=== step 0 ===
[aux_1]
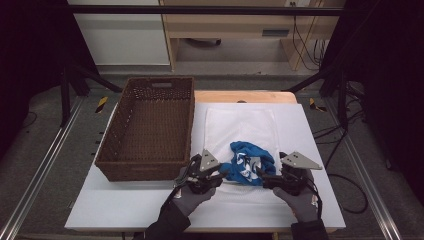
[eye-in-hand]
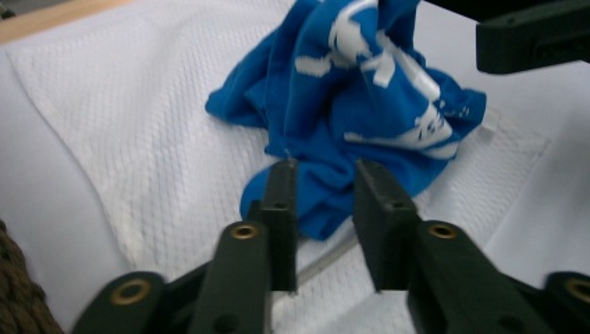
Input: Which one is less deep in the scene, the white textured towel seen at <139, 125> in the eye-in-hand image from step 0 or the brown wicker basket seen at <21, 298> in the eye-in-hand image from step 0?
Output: the brown wicker basket
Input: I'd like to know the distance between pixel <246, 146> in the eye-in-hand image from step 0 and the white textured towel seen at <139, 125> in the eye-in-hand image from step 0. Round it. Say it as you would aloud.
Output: eight centimetres
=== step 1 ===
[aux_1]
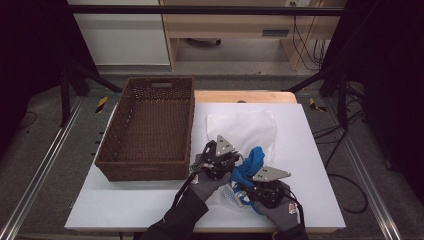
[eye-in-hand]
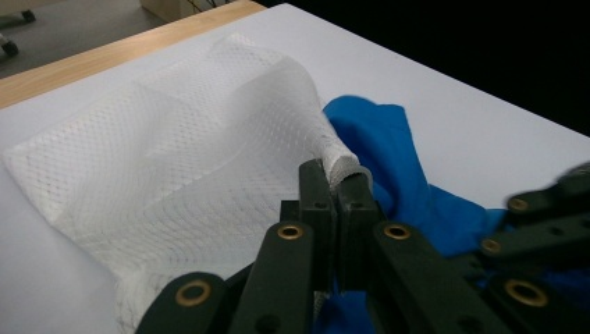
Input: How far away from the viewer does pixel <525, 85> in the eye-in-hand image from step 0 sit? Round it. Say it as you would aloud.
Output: twenty-eight centimetres
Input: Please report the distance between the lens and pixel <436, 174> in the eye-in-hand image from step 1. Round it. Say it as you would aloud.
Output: twenty-six centimetres
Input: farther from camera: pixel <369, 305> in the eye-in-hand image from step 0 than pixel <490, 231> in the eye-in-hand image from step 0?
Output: no
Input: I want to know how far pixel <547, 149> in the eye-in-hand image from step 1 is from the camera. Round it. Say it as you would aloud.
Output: twenty-nine centimetres
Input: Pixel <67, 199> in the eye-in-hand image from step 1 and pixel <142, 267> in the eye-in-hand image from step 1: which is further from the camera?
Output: pixel <67, 199> in the eye-in-hand image from step 1
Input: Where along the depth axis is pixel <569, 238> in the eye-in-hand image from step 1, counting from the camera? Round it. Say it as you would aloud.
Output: eleven centimetres
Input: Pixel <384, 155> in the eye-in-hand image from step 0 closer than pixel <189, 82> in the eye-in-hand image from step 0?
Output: yes
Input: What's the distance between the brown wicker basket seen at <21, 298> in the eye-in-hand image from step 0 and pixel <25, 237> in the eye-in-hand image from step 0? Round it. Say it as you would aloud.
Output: five centimetres
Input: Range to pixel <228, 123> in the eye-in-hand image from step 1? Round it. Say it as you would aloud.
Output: twenty-eight centimetres
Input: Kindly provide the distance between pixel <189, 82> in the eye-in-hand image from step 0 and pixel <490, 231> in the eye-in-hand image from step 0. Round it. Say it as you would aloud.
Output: twenty-five centimetres
